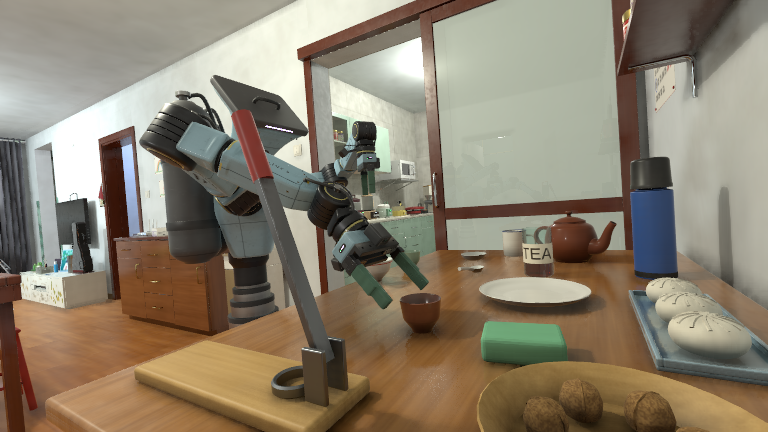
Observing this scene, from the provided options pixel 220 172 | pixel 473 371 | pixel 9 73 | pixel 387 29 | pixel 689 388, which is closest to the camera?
pixel 689 388

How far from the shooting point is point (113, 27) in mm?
2813

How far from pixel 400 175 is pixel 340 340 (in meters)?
4.480

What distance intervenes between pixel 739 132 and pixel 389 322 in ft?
2.444

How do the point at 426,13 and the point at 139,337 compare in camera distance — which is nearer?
the point at 426,13

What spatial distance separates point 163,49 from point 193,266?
2.087 metres

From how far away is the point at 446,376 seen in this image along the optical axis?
1.294ft

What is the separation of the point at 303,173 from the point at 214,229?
0.562 meters

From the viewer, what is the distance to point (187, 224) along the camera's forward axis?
0.986 meters

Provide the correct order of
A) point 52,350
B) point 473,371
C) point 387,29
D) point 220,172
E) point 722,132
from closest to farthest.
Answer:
point 473,371, point 220,172, point 722,132, point 387,29, point 52,350

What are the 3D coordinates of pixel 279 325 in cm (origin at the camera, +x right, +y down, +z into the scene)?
(-18.9, 19.8, 62.1)

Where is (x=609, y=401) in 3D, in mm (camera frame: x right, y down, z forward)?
(207, 170, 316)

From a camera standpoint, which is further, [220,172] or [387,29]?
[387,29]

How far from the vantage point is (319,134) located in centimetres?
264.4

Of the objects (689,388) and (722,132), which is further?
(722,132)

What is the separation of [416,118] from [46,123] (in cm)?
572.7

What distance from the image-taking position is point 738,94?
0.643 metres

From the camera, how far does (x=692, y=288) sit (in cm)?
53.1

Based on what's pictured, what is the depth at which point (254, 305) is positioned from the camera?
3.641 ft

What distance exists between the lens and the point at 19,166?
5.821 metres

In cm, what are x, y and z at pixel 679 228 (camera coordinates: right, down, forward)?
(97.0, 4.1, 112.9)

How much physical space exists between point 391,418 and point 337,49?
8.403 feet

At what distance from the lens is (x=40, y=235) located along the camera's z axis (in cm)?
583.7
